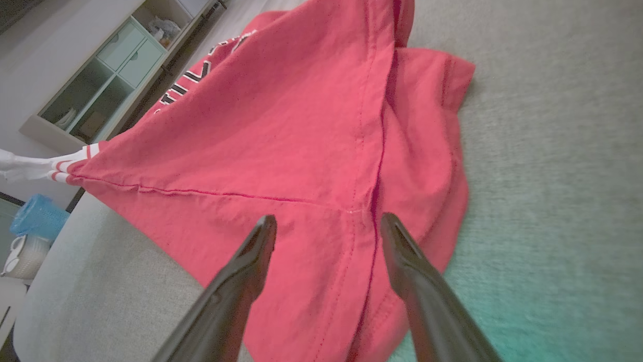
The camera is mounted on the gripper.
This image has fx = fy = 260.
I need to know: is the spot at pixel (531, 61) over 20 centimetres from the camera? Yes or no?
=> no
I need to know: is the spot at pixel (348, 290) over 6.1 centimetres from the camera? Yes or no?
=> yes
I need to know: is the spot at pixel (79, 30) over 100 centimetres from the camera? Yes or no?
=> yes
I need to know: is the spot at pixel (444, 221) over 20 centimetres from the camera? Yes or no?
=> no
I need to know: is the spot at pixel (43, 58) over 420 centimetres from the camera? Yes or no?
=> no
I need to know: is the spot at pixel (277, 67) over 27 centimetres from the camera? Yes or no?
=> no
Checking: how far is the spot at pixel (65, 94) from my camera right now in centimeters? Roughly is fine. Don't use digits.
=> one hundred sixty-five centimetres
